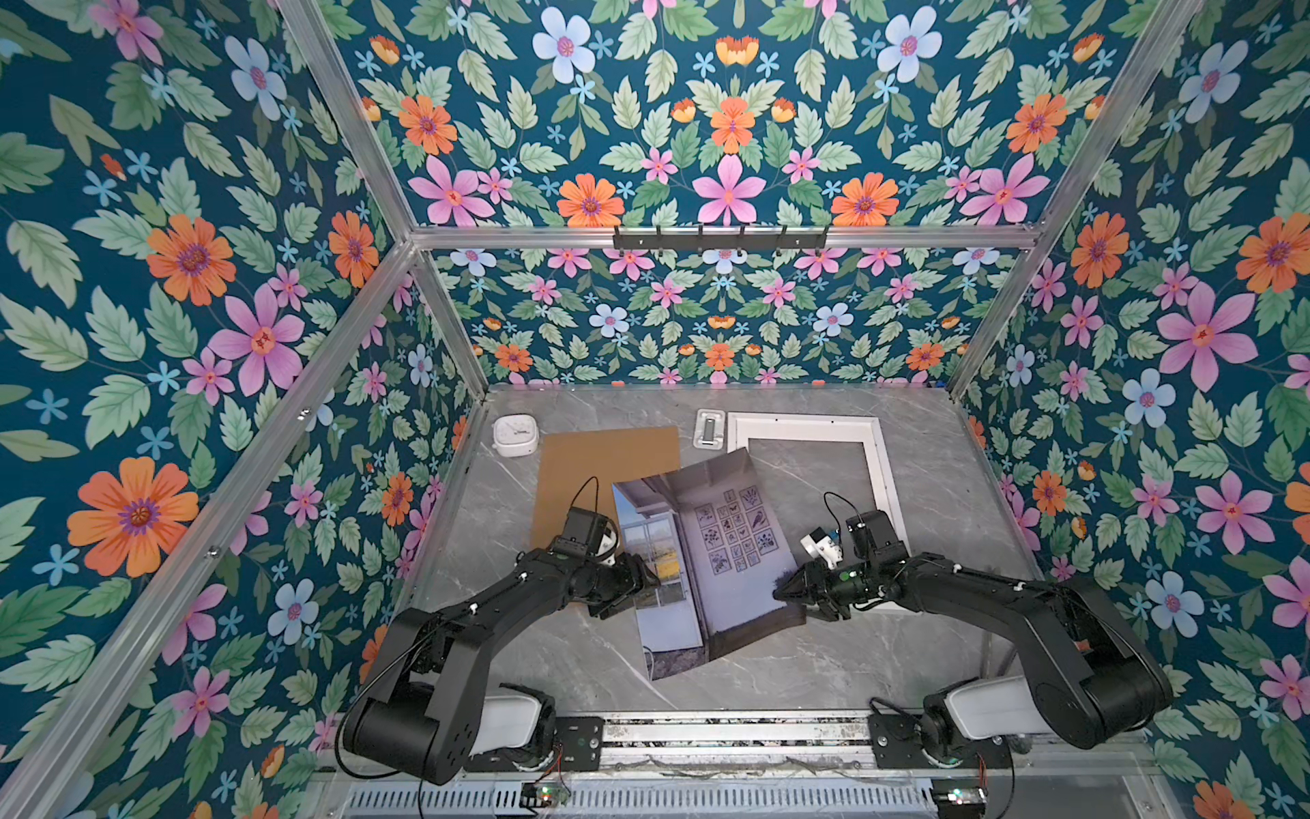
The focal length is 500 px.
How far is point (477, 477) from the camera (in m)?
1.078
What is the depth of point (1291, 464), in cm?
57.1
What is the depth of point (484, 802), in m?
0.711
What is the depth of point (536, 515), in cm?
100.3
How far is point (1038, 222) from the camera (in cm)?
92.7
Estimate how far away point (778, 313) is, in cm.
110.7
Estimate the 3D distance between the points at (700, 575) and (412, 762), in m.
0.557
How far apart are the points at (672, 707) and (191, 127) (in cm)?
96.8
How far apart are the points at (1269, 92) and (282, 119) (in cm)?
124.5
